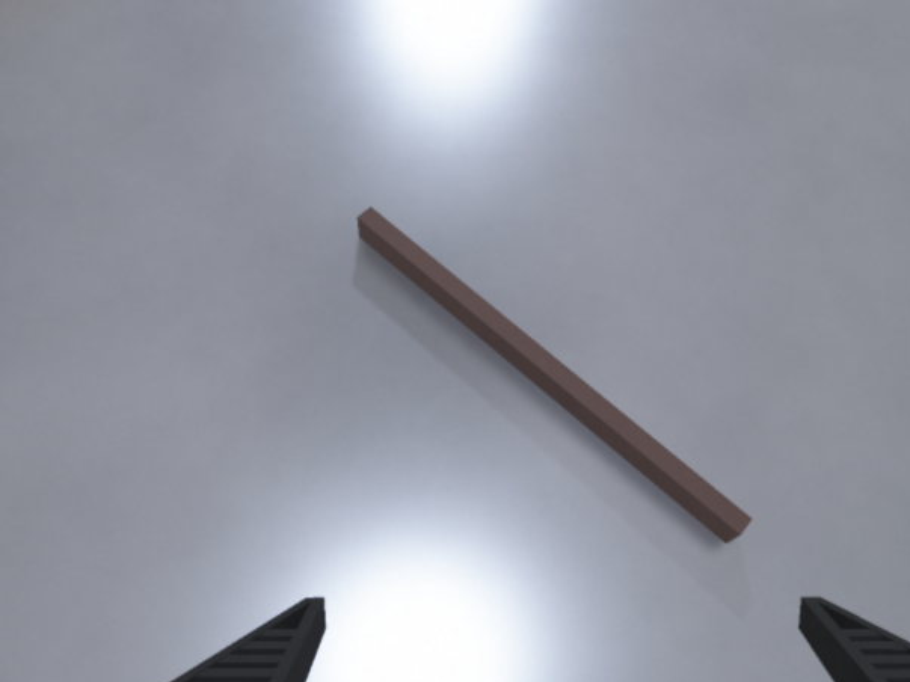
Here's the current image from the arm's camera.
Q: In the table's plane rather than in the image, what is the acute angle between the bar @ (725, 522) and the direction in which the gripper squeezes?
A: 42 degrees.
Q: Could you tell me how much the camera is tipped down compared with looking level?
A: 62 degrees.
